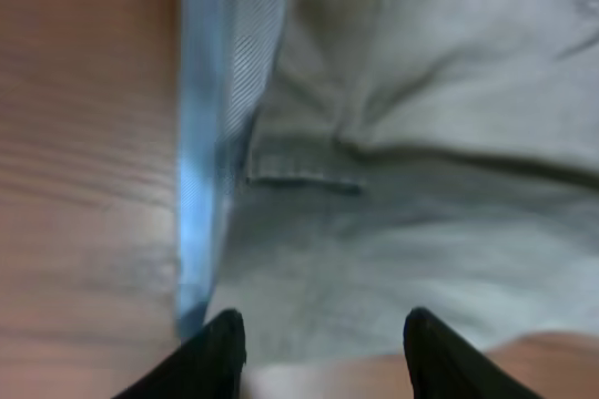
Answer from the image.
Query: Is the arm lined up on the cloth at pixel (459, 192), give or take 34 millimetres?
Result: No.
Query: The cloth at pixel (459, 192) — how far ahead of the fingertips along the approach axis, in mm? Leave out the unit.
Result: 113
